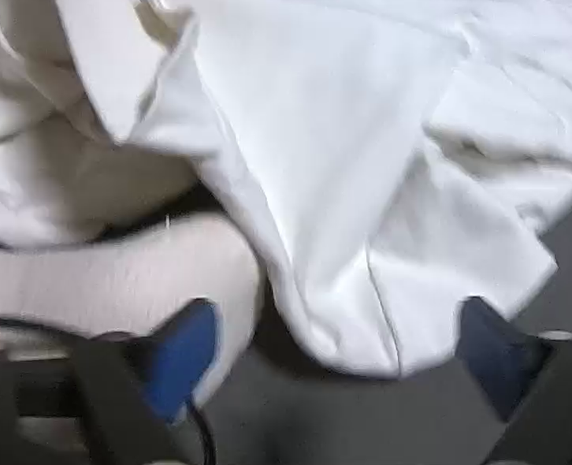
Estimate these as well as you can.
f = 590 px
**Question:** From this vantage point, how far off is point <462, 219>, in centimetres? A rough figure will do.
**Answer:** around 22cm

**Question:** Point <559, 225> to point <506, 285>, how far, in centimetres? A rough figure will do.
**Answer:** around 5cm

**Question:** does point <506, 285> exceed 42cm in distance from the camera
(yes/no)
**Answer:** no

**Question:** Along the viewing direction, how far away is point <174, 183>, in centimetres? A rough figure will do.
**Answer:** around 20cm

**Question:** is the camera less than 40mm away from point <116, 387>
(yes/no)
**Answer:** no

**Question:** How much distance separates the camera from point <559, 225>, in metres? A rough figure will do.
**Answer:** around 0.24m

